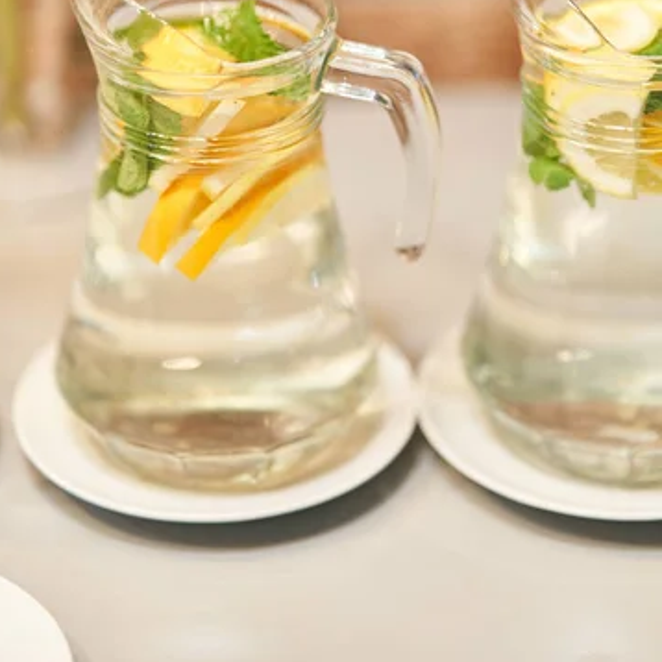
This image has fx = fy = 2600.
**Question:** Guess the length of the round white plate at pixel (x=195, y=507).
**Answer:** Roughly 151 mm.

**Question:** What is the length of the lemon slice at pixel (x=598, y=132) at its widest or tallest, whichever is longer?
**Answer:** Roughly 50 mm.

